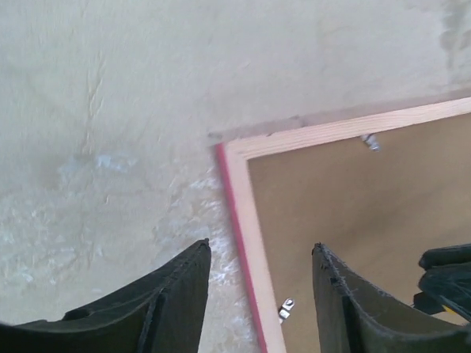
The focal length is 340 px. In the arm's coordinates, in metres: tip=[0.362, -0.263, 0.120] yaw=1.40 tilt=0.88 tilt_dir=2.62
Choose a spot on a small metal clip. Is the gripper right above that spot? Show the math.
Small metal clip: pixel (285, 309)
Going straight down, the gripper lands at: (211, 222)
Gap right in the image ≈ 0.055 m
Gap up in the image ≈ -0.067 m
Image right, in the arm's axes = (cos(yaw), sin(yaw)) = (cos(1.40), sin(1.40)) = (0.170, 0.985)
Image up, in the arm's axes = (-sin(yaw), cos(yaw)) = (-0.985, 0.170)
Move = gap right × image right + gap up × image up = 0.055 × (0.170, 0.985) + (-0.067) × (-0.985, 0.170) = (0.075, 0.043) m
Target = tip + move = (0.362, -0.263) + (0.075, 0.043) = (0.437, -0.220) m
Length of the move = √(0.075² + 0.043²) = 0.086 m
Lined up (within 0.02 m)? 0.086 ≥ 0.02, so no
